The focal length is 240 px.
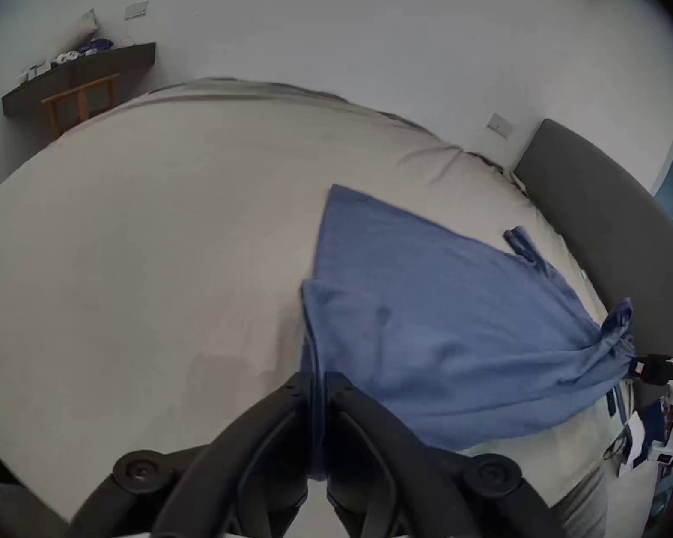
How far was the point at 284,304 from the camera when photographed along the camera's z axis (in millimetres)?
232

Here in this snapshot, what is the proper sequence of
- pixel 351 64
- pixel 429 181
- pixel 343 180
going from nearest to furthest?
1. pixel 343 180
2. pixel 429 181
3. pixel 351 64

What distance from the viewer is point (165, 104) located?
1.700ft

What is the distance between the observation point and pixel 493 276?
341mm

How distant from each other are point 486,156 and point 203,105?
150.7 centimetres

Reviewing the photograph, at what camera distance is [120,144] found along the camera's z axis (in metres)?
0.335

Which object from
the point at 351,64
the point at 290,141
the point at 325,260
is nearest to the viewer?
the point at 325,260

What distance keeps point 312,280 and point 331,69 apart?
3.961 ft

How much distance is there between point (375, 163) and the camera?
0.544m

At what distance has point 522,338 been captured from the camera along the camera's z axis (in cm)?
31.1

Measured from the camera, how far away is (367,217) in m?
0.369

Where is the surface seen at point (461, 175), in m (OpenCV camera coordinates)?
(0.441, -0.326, 0.746)

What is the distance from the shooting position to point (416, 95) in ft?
3.340

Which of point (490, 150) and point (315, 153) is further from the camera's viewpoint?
point (490, 150)

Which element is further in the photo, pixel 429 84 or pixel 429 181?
pixel 429 84

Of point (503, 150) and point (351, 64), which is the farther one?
point (503, 150)

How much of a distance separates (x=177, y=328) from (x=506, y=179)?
157.7 centimetres

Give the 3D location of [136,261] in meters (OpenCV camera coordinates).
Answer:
(-0.214, -0.008, 0.203)

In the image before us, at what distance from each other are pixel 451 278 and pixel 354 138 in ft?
1.605

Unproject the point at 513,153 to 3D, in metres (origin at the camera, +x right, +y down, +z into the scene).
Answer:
(1.143, -0.726, 1.178)

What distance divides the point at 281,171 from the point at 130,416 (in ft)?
1.321

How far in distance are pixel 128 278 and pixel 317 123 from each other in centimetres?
65.7

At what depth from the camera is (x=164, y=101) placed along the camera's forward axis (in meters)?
0.538
